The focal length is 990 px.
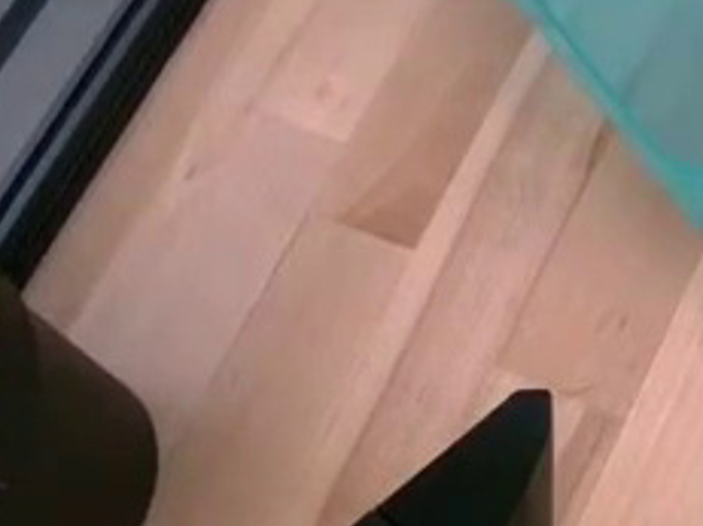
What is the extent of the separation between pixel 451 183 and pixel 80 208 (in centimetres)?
15.6

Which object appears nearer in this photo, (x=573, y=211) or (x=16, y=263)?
(x=573, y=211)

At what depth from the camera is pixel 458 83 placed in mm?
366

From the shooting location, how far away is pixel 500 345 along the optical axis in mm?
319

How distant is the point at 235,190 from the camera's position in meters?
0.39

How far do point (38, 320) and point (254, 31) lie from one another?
6.40 inches

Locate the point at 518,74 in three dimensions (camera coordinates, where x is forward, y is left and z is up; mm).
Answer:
(357, -62, 69)

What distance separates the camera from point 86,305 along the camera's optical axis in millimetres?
398

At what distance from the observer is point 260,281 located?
0.37 m

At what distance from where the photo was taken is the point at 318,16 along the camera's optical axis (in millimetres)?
407

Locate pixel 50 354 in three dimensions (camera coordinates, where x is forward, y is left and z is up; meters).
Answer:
(0.308, 0.085, -0.027)

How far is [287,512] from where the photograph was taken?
0.33m

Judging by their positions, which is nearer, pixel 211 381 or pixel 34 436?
pixel 34 436

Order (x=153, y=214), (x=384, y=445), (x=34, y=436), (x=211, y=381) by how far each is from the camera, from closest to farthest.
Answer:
(x=34, y=436), (x=384, y=445), (x=211, y=381), (x=153, y=214)

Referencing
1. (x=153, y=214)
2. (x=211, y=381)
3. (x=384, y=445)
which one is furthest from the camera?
(x=153, y=214)

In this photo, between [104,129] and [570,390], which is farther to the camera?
[104,129]

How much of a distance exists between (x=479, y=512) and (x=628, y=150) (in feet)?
0.89

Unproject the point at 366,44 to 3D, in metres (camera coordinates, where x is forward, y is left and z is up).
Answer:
(0.391, -0.007, 0.085)

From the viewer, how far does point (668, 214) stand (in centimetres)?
31.0

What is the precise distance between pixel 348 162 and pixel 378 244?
0.04 metres

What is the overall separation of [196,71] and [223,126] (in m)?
0.03

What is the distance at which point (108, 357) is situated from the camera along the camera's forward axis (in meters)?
0.39
